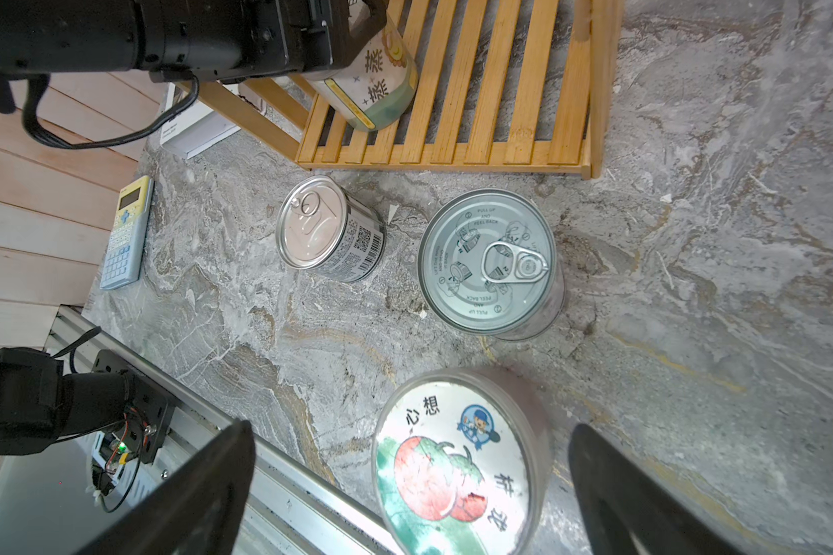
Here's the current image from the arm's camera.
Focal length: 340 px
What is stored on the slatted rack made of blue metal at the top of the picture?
The rack is not blue metal but light brown wood, and a container with a printed label is on it.
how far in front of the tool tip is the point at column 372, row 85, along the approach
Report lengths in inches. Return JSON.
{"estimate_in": 9.4}
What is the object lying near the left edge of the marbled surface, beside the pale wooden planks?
It is a light blue and yellow calculator.
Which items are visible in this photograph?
The photograph shows several cans or canisters, a slatted wooden rack, a calculator, black robotic arm parts, cables, a metal rail and a marbled surface.
